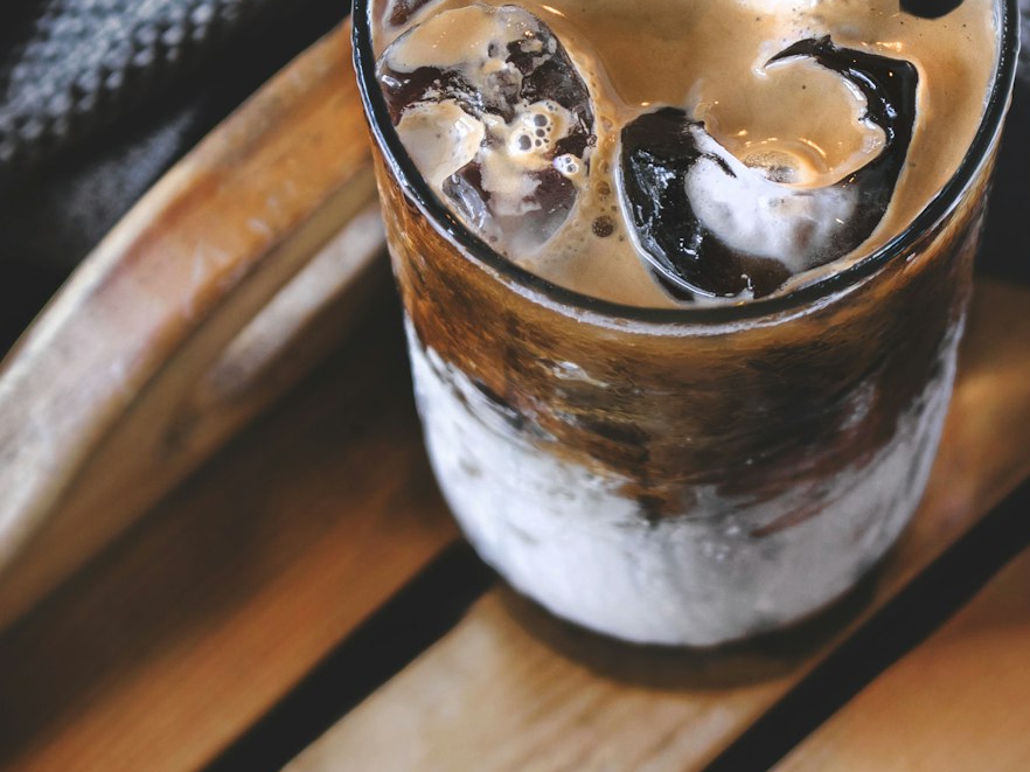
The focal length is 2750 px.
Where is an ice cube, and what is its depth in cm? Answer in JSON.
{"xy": [757, 202], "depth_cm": 35.9}
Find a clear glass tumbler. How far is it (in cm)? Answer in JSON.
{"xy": [690, 391], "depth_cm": 35.5}
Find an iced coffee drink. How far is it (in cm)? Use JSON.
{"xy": [676, 171], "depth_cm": 36.3}
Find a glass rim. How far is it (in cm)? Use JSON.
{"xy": [589, 301], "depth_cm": 33.6}
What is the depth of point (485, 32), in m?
0.376
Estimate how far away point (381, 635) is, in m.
0.474
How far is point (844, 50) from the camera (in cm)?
37.1
